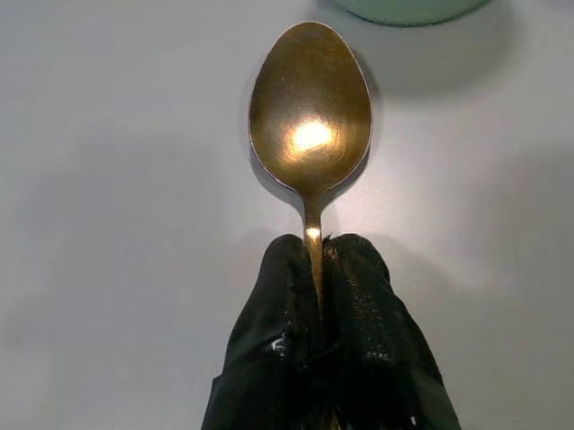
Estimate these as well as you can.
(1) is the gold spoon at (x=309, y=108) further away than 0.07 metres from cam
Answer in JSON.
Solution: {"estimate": true}
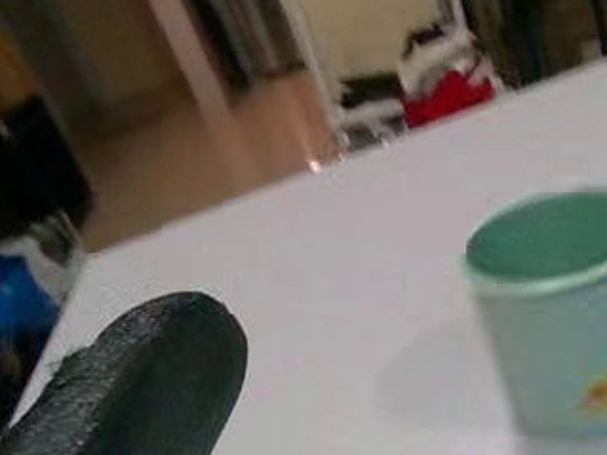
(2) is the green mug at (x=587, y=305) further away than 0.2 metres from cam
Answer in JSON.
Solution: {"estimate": true}
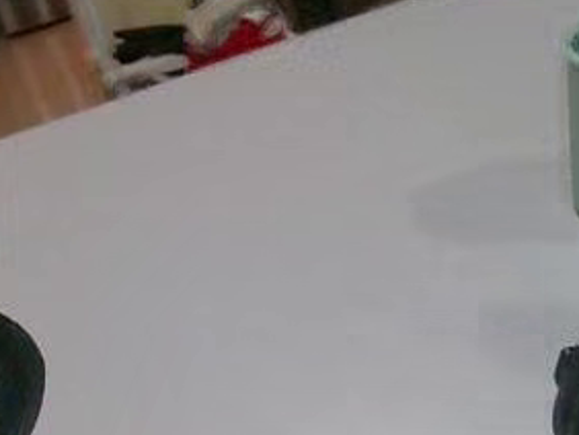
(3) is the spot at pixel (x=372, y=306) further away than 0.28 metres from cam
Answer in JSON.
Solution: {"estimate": true}
